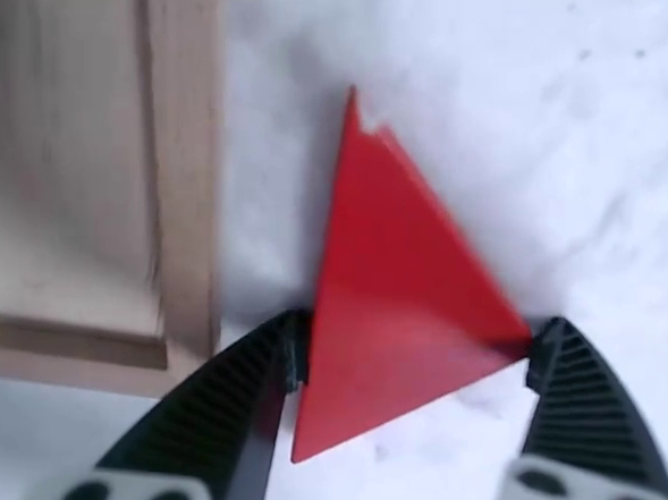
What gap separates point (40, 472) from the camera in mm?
152

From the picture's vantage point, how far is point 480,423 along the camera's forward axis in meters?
0.129

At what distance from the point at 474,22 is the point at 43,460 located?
15.9cm

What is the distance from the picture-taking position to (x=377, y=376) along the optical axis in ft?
0.388

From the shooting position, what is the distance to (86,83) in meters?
0.090

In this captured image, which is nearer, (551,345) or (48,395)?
(551,345)

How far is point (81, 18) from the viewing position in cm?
8.5

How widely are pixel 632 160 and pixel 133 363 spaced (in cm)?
11.0

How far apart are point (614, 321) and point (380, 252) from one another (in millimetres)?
53

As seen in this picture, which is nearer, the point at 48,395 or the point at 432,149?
the point at 432,149

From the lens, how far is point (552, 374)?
0.098 metres

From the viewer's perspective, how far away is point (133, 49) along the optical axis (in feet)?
0.284

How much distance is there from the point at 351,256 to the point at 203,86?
1.66 inches

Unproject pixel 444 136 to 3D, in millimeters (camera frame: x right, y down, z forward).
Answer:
(20, -20, 91)

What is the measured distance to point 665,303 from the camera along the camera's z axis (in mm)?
106

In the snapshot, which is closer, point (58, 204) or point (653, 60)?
point (653, 60)

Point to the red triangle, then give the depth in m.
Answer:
(392, 289), 0.107 m

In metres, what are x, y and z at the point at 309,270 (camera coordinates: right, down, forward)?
(-0.005, 0.004, 0.108)
